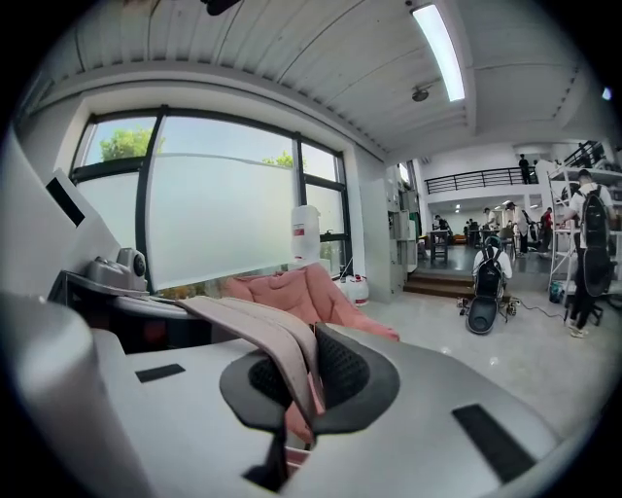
how far apart point (x=365, y=133) and point (x=299, y=128)
Report lengths in m. Format: JSON
=> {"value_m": 1.34}
how far apart point (x=197, y=239) and point (x=286, y=252)
Report lengths in m. Format: JSON
=> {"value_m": 1.00}
how far apart point (x=437, y=289) and point (x=441, y=316)
Report lengths in m. Format: JSON
=> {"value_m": 0.76}
Point (x=441, y=316) and point (x=197, y=239): which one is nearer to the camera? Format: JSON
=> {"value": "point (x=197, y=239)"}
Give the depth of point (x=286, y=252) relative to the camera. Report lengths in m. Format: JSON
=> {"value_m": 1.82}
In this image, which is closer: point (x=299, y=128) or point (x=437, y=289)? Format: JSON
=> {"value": "point (x=299, y=128)"}
